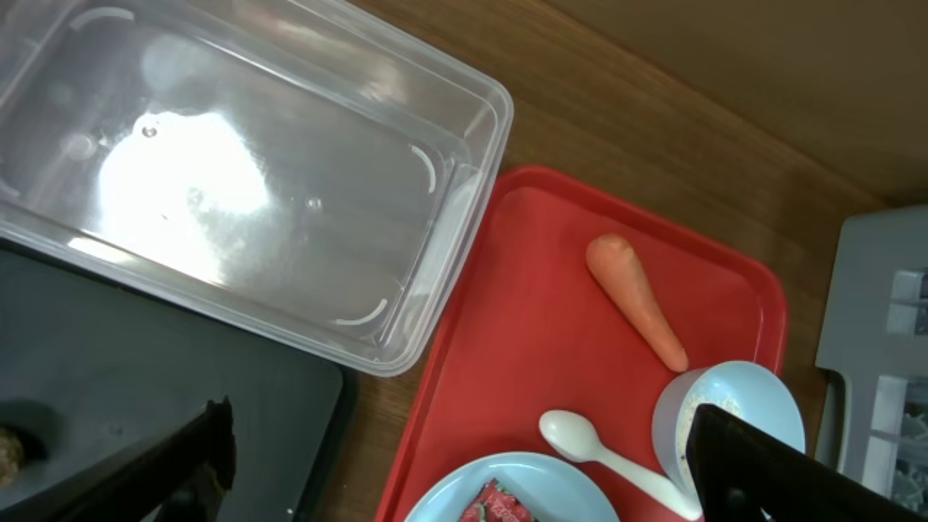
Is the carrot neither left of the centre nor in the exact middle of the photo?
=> Yes
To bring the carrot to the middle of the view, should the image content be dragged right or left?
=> Left
